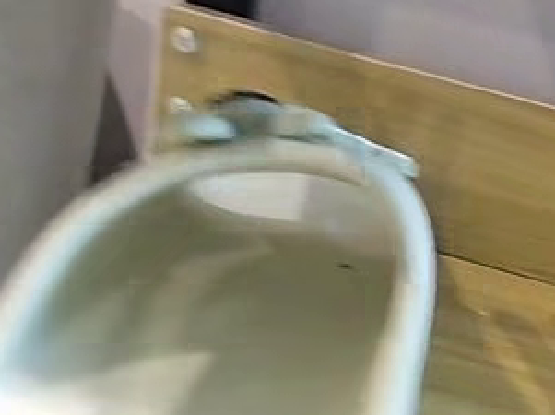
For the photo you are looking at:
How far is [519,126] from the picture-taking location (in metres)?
0.306

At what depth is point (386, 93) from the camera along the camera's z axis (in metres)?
0.319

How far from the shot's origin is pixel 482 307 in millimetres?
306

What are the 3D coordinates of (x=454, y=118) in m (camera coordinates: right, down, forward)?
(0.101, -0.051, 0.314)

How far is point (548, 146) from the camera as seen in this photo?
0.305 metres

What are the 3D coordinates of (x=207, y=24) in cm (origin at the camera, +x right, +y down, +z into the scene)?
(-4.0, -10.8, 34.4)

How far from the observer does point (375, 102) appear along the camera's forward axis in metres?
0.322

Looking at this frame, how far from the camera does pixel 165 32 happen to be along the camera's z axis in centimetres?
35.9

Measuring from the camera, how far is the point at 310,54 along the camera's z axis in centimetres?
32.4

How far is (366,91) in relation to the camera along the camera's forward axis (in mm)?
321

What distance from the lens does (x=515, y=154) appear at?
0.313 m
